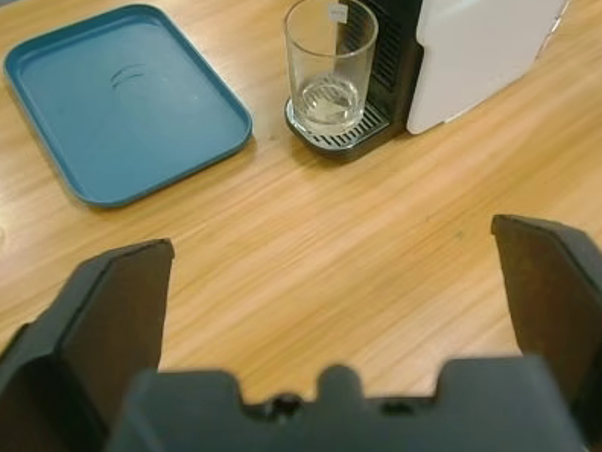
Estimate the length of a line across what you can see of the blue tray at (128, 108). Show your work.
Physical span: about 17.3 cm
Opposite edges: (42, 140), (204, 59)
Span in pixels = sqrt((204 - 42)^2 + (140 - 59)^2) = 181 px
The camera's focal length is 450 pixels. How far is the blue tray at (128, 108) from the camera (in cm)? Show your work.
Depth = focal length * physical span / span in pixels = 450 * 17.3 / 181 = 43.0 cm
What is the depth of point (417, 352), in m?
0.340
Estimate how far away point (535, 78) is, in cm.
48.6
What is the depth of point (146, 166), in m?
0.403
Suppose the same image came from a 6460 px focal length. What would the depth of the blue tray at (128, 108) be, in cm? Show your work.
Depth = focal length * physical span / span in pixels = 6460 * 17.3 / 181 = 617.4 cm
